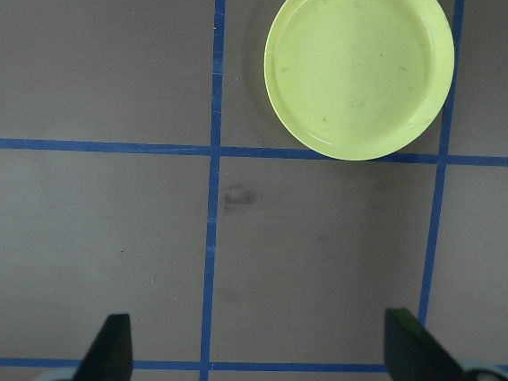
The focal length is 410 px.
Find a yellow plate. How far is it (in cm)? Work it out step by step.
Pixel: (359, 59)
Edges: (263, 61), (453, 61)
Span in the image = 453 − 263 = 190 px
Physical span ≈ 18.6 cm
Depth = focal length × physical span / span in the image = 410 × 18.6 / 190 = 40.1 cm
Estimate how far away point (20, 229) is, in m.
0.42
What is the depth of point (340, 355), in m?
0.46
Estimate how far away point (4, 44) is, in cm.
39.8
